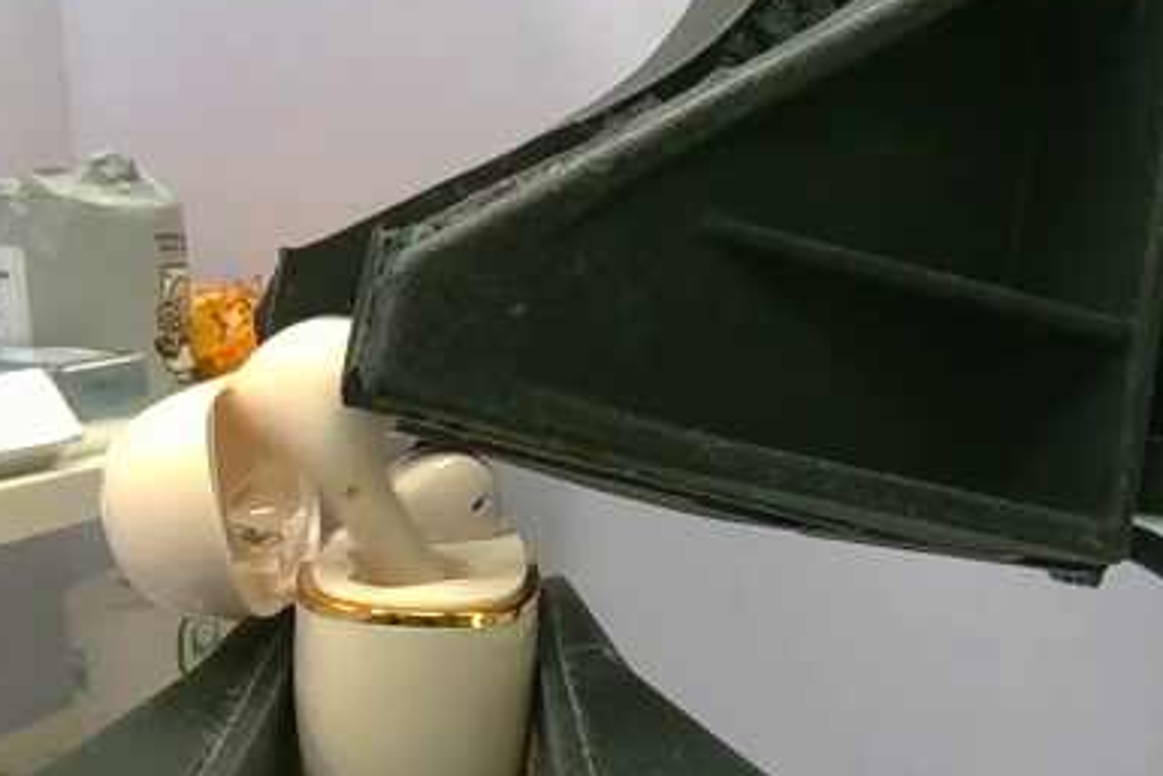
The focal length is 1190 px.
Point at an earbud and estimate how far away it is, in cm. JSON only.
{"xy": [282, 391], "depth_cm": 10.6}
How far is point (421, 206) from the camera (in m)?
0.142
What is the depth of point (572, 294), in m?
0.104
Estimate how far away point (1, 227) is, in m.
0.599
